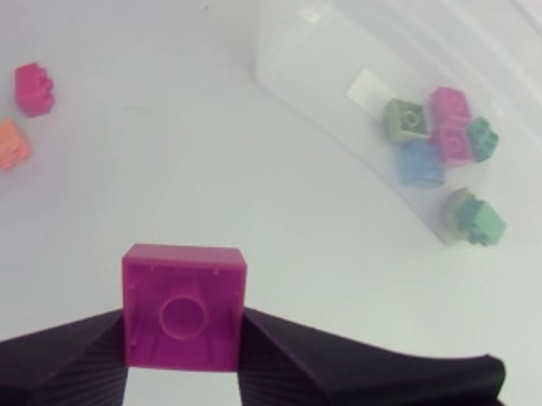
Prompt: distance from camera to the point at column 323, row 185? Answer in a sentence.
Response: Its depth is about 28.4 centimetres.

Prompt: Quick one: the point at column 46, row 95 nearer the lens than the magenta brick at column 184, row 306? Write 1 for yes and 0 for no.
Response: 0

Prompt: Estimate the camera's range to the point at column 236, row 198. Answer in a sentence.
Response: I'd say 26.6 centimetres.

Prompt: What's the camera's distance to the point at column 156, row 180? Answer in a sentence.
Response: It's 25.6 centimetres away.

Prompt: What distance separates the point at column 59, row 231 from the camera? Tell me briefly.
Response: Roughly 23.1 centimetres from the viewpoint.

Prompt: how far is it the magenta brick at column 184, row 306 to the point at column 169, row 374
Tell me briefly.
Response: roughly 17.0 centimetres

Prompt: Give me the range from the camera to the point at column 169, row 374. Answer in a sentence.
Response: I'd say 22.8 centimetres.

